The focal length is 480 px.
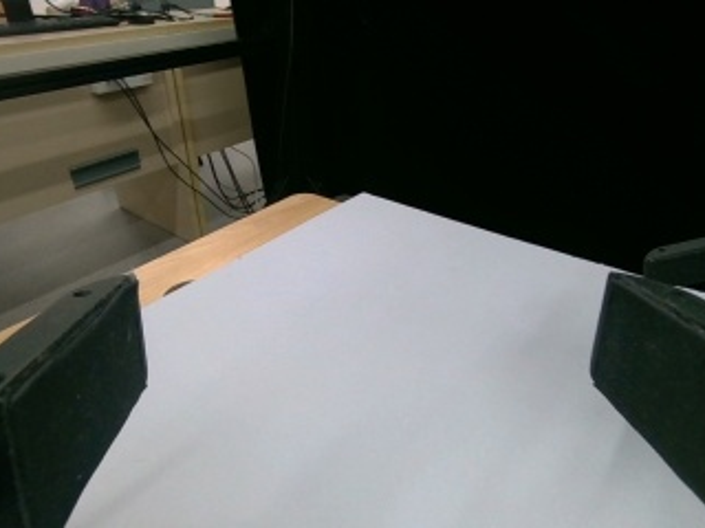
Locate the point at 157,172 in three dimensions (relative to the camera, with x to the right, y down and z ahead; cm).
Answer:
(-68.6, -32.2, 162.9)

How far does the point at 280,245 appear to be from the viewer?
48.0 cm

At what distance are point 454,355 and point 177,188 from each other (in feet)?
4.779

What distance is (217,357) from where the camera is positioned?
340 mm

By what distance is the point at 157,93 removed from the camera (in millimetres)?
1369

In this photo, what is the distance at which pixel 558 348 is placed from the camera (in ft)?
1.154

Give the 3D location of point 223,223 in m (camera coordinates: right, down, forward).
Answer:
(-0.490, -0.155, 1.779)

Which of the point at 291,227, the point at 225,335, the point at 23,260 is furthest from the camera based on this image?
the point at 23,260

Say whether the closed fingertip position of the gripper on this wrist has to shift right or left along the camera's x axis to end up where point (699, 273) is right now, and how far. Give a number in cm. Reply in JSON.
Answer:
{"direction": "right", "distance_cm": 18.3}

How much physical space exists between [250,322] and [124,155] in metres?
1.211

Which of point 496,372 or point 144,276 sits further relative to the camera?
point 144,276

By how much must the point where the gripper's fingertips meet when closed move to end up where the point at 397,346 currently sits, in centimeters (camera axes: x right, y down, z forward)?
(3.1, 5.3, 23.8)

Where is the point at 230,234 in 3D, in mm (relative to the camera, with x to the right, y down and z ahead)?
(-140, -34, 538)

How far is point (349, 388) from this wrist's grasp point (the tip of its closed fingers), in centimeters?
21.6

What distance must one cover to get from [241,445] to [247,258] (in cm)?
21.6

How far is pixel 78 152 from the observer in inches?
49.57

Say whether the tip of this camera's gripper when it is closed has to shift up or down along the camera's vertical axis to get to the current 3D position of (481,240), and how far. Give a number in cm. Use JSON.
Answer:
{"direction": "up", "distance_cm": 3.0}

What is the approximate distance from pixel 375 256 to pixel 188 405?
0.743ft

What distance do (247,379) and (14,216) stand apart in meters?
1.225

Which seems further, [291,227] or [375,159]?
[375,159]

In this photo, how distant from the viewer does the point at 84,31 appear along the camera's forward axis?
1197 mm

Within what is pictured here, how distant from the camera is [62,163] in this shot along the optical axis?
1240mm

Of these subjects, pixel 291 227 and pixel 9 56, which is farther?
pixel 9 56

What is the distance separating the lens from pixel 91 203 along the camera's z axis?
1.991m

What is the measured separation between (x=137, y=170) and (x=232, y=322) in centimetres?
123.2

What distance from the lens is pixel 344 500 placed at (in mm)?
250

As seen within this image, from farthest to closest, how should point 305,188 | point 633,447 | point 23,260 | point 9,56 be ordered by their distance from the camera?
point 23,260 > point 305,188 > point 9,56 > point 633,447
